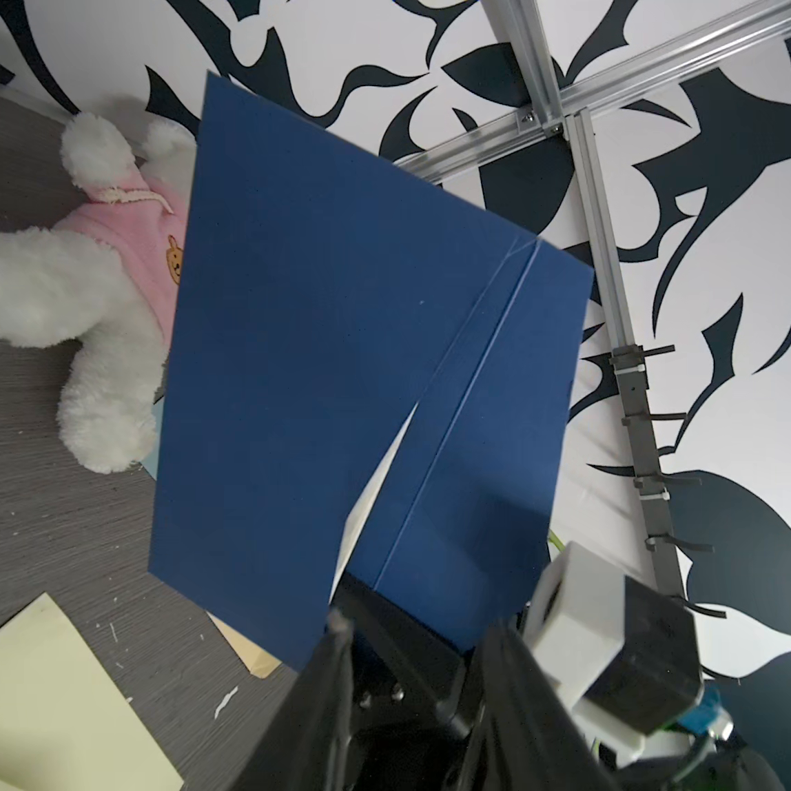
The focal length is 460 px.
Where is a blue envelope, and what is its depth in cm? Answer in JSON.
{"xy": [375, 308], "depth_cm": 16.4}
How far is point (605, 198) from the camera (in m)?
0.606
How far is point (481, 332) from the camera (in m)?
0.161
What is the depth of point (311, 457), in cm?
18.6
